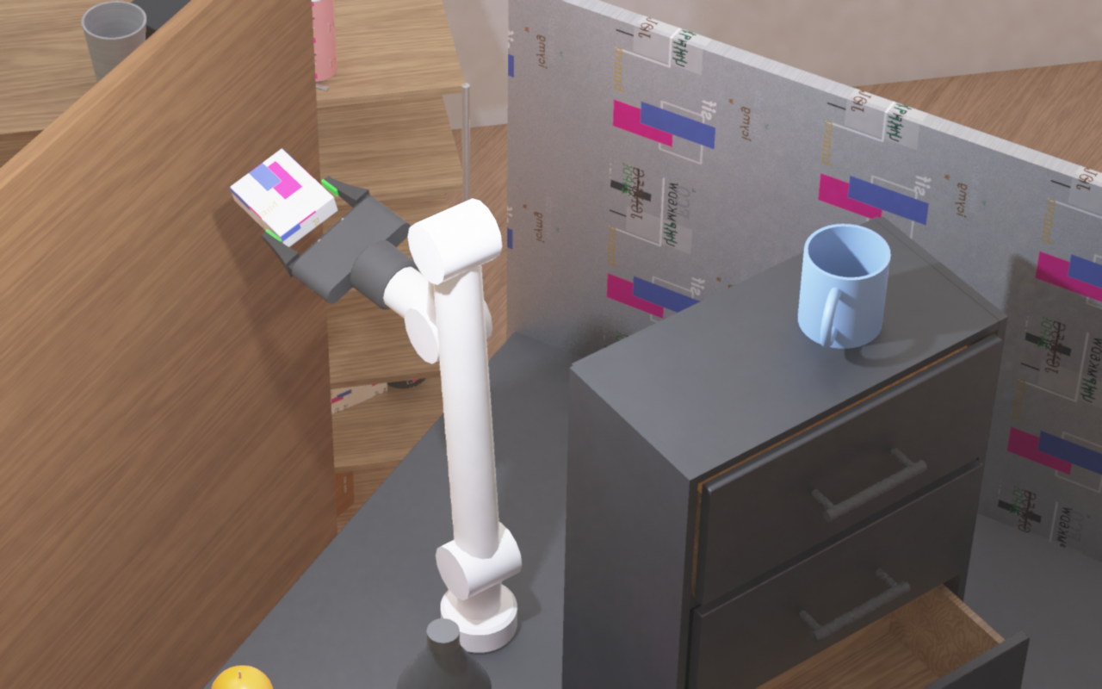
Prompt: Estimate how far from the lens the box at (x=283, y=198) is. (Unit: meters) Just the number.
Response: 3.1

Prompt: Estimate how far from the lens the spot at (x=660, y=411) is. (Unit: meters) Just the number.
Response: 2.7

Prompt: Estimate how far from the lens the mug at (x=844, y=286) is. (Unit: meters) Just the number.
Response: 2.7

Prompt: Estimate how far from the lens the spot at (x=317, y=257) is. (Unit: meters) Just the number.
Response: 3.0

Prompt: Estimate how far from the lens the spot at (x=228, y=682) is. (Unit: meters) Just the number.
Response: 3.0

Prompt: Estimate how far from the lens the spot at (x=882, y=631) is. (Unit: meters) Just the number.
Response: 3.1

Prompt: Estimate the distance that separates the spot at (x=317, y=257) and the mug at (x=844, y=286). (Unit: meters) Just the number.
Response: 0.6

